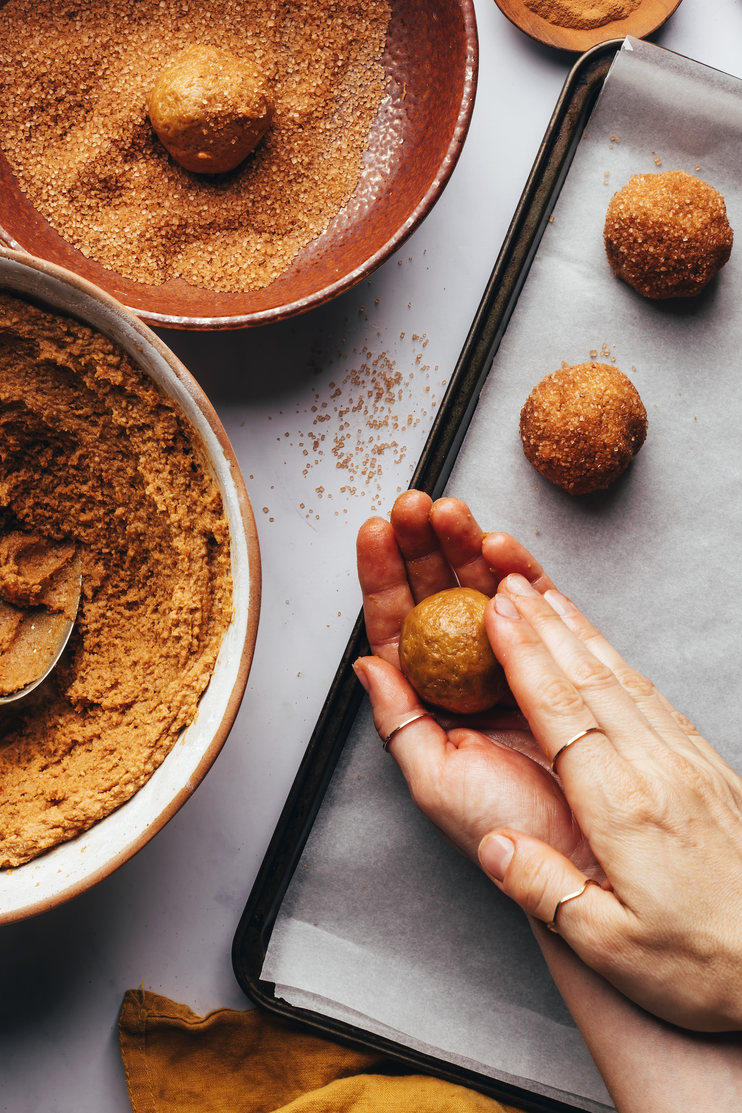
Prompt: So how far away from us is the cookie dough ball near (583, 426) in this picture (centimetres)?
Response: 32.4 cm

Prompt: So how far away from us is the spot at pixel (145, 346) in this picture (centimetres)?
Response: 28.2 cm

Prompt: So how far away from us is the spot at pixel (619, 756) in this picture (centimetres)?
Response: 26.5 cm

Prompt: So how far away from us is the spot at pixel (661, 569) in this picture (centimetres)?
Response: 34.5 cm

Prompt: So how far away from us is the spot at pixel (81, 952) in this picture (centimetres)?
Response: 35.0 cm

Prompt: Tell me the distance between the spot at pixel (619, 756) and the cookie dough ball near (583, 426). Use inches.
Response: 4.3 in

